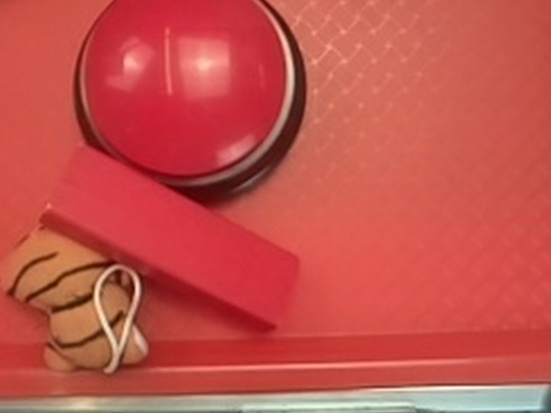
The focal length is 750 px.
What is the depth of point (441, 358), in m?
0.28
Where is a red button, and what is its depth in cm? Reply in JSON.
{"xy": [185, 75], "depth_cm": 25.7}
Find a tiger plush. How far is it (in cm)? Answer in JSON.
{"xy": [75, 301], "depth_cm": 25.9}
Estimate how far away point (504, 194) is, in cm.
29.1
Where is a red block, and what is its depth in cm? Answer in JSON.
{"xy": [172, 241], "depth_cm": 26.1}
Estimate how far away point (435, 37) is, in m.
0.29
